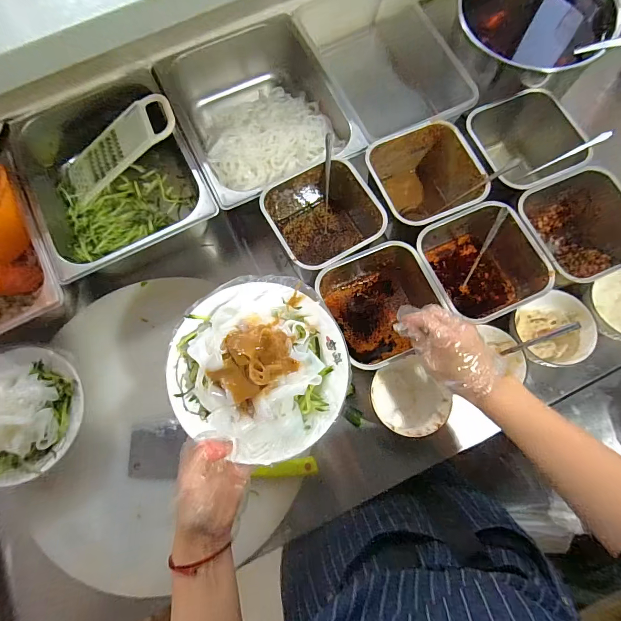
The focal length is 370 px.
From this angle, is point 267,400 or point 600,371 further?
point 600,371

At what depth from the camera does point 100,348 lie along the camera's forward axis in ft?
1.938

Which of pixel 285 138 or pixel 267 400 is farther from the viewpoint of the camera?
pixel 285 138

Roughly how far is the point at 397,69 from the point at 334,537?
85.7 cm

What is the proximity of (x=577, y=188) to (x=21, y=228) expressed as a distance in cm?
92.3

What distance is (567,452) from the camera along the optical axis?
1.192 ft

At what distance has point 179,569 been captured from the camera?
0.341 m

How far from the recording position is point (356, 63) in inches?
31.31

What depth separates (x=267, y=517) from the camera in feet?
1.712

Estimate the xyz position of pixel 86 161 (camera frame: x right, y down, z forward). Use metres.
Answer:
(-0.410, -0.272, 0.663)

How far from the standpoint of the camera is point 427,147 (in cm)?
63.3

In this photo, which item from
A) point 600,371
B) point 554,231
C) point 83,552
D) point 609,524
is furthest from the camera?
point 554,231

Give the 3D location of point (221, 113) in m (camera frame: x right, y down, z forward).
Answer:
(-0.172, -0.380, 0.702)

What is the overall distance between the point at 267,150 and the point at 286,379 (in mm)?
436

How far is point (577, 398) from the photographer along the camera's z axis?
57.4cm

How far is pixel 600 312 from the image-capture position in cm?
56.9

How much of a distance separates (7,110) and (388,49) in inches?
27.93

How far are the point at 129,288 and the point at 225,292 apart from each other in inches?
12.59

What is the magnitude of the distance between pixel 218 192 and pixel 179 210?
0.138 meters

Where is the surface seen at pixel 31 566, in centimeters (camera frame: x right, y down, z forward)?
(-43.7, 40.0, 56.2)

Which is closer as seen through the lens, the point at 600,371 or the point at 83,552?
the point at 83,552

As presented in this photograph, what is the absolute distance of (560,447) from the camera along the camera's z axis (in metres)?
0.367

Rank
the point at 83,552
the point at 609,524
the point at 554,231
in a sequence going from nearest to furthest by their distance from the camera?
the point at 609,524 < the point at 83,552 < the point at 554,231
